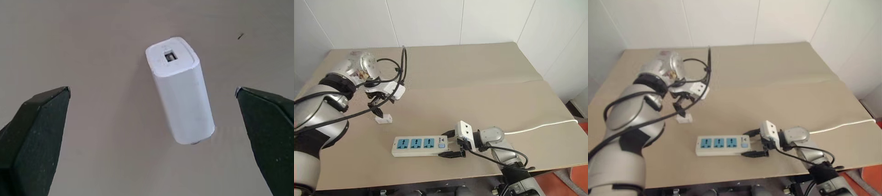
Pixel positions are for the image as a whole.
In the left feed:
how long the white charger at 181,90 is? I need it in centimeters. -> 5.8 cm or so.
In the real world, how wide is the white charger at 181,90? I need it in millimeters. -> roughly 22 mm
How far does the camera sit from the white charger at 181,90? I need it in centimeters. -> 12.0 cm.
